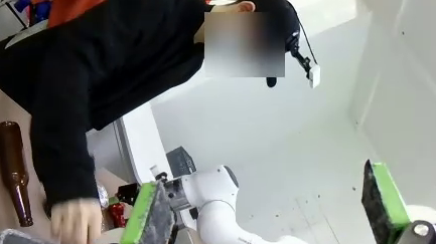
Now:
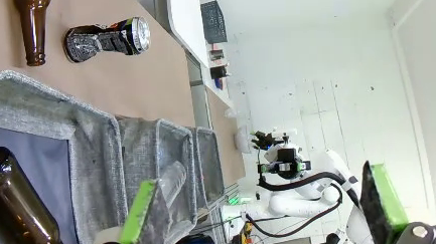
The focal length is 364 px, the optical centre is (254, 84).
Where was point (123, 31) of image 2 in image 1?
hidden
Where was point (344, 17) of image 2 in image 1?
[309, 131]
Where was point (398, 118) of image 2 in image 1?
hidden
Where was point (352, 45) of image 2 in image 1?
[324, 155]
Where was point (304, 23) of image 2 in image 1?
[273, 147]
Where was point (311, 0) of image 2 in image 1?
[273, 124]
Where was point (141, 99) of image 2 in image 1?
out of view
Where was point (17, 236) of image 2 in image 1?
out of view
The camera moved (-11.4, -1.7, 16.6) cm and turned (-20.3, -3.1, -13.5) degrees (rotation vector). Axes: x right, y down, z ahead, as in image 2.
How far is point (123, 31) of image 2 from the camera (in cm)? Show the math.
Same point in image 1: hidden, so can't triangulate
Depth by eye ≈ 50.7 cm
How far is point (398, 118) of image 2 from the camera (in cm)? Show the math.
Same point in image 1: hidden, so can't triangulate
Depth by eye ≈ 365.6 cm
